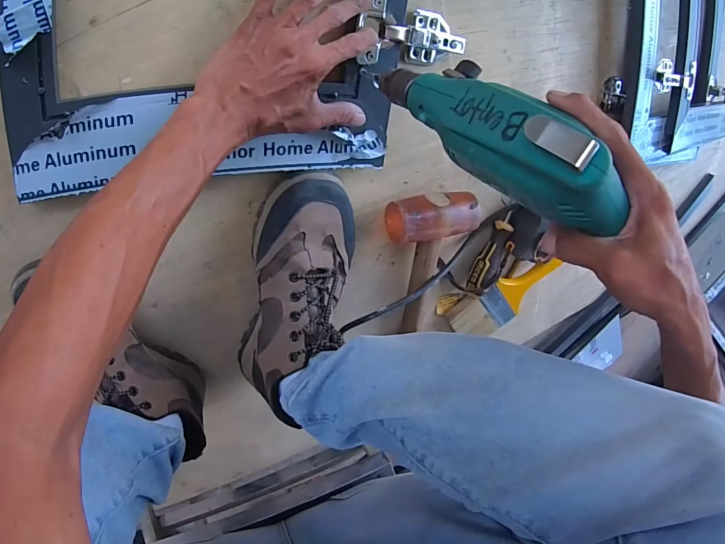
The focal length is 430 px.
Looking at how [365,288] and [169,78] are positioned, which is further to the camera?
[365,288]

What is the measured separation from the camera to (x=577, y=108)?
19.5 cm

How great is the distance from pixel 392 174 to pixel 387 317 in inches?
7.68

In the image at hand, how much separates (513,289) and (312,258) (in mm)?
332

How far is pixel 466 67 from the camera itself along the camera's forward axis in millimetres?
252

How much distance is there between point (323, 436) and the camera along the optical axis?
0.36 metres

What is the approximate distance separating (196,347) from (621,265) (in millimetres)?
416

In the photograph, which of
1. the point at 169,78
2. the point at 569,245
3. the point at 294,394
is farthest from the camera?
the point at 294,394

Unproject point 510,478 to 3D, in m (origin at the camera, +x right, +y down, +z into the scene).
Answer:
(0.085, 0.116, 0.211)

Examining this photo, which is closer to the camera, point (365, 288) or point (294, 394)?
point (294, 394)

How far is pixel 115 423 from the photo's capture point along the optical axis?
0.30 meters

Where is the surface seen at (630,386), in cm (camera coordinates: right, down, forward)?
(15.0, 6.2, 19.8)

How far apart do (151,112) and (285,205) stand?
0.14 metres

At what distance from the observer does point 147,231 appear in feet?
0.67

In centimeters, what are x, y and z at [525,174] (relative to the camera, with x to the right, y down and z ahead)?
(8.4, -5.0, 20.5)

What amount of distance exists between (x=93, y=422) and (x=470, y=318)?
0.48 metres

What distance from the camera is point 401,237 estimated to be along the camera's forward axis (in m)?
0.42

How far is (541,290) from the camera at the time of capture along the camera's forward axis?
0.67 metres

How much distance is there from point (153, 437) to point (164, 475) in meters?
0.04

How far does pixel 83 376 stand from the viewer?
14.9cm

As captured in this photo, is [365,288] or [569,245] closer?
[569,245]

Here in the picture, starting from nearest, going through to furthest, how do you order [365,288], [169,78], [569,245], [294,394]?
[569,245]
[169,78]
[294,394]
[365,288]

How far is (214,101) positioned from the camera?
0.26 m
